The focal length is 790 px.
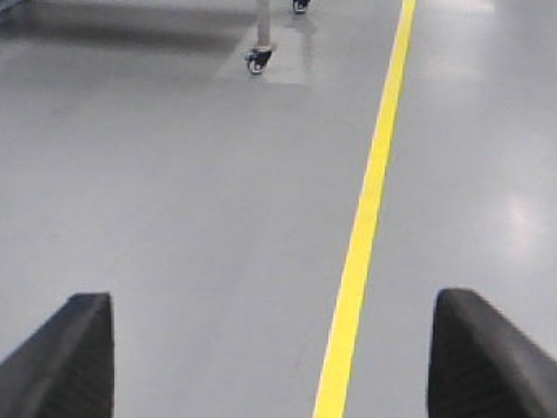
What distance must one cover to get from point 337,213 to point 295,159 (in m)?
0.321

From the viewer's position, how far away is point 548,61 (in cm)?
300.9

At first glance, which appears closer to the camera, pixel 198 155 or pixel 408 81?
pixel 198 155

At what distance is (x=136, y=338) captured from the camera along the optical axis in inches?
67.81

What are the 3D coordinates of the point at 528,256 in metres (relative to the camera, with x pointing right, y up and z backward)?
(0.607, -0.114, -1.960)

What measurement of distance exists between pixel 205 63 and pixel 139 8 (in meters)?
0.785

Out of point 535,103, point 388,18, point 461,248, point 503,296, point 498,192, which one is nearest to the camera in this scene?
point 503,296

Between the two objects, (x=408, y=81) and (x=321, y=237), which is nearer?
(x=321, y=237)

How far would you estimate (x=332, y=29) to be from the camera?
334.3 cm

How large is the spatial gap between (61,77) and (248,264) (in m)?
1.410

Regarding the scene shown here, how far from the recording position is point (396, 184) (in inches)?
88.71

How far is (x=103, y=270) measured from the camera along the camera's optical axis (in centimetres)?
192.8

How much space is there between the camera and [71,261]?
196.2 cm

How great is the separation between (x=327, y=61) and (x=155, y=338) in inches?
64.67

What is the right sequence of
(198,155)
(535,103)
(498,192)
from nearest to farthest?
(498,192)
(198,155)
(535,103)

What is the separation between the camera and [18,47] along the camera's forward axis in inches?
127.20

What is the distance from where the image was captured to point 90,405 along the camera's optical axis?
0.107 m

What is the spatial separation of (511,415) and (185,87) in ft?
9.258

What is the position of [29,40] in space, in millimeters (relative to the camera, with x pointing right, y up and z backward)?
(-1046, 709, -3303)

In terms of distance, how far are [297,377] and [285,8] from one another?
232.6 cm

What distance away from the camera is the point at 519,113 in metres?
2.636

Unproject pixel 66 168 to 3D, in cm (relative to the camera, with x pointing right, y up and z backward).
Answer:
(-63.0, 12.3, -236.0)
